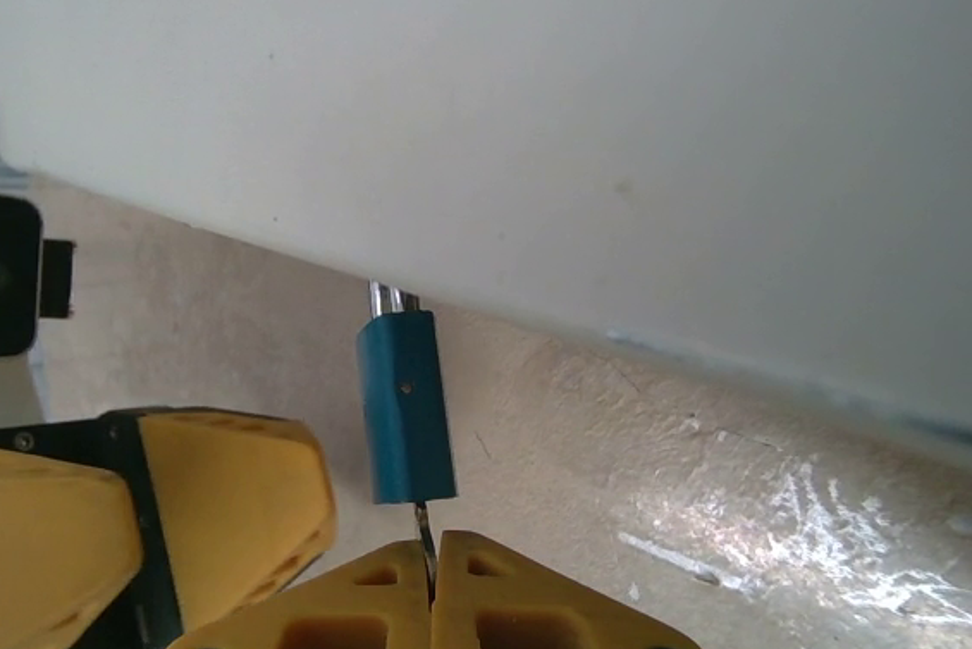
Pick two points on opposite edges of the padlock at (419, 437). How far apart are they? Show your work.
Real size ≈ 1.0 cm
Edge pixels: (368, 443), (448, 434)
Apparent size = √((448 - 368)² + (443 - 434)²) = 81 px
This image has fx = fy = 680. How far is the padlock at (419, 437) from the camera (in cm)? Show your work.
Depth = focal length · real size / apparent size = 680 · 1.0 / 81 = 8.4 cm
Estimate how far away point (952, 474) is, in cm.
9.2
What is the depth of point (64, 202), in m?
0.467
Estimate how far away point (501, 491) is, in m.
0.161
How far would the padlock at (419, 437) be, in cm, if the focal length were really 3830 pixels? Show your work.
Depth = focal length · real size / apparent size = 3830 · 1.0 / 81 = 47.3 cm
